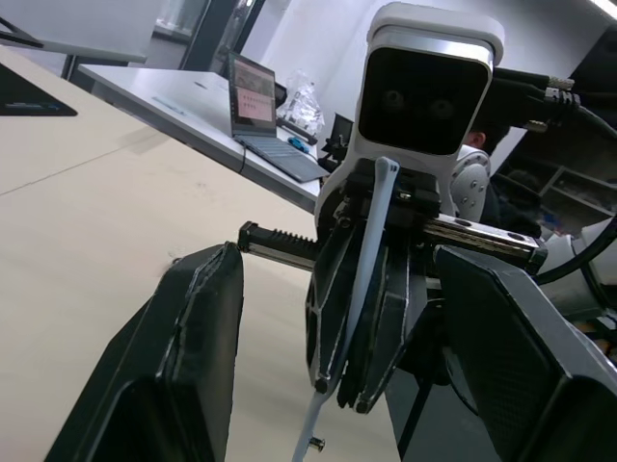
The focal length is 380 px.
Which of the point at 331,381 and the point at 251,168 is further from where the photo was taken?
the point at 251,168

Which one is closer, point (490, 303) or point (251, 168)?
point (490, 303)

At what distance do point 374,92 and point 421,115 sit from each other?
19mm

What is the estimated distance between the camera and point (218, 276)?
0.245 ft

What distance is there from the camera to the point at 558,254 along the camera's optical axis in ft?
0.987

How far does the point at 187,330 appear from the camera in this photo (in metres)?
0.060

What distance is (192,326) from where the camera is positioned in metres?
0.061

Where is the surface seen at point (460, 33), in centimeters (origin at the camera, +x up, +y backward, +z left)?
(6.8, -12.7, -5.3)

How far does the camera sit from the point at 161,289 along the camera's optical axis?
0.225ft

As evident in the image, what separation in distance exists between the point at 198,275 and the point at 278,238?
8.6cm

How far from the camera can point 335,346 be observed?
8.8 centimetres

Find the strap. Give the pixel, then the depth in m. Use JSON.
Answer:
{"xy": [371, 242], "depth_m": 0.096}

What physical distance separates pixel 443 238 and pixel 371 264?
0.177 feet

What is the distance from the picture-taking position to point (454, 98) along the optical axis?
5.11 inches

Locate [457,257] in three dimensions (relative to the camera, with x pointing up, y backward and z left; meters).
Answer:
(-0.006, -0.088, -0.036)

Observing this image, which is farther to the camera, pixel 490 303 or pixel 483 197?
pixel 483 197

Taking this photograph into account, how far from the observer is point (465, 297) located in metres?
0.083

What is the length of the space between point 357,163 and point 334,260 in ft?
0.184
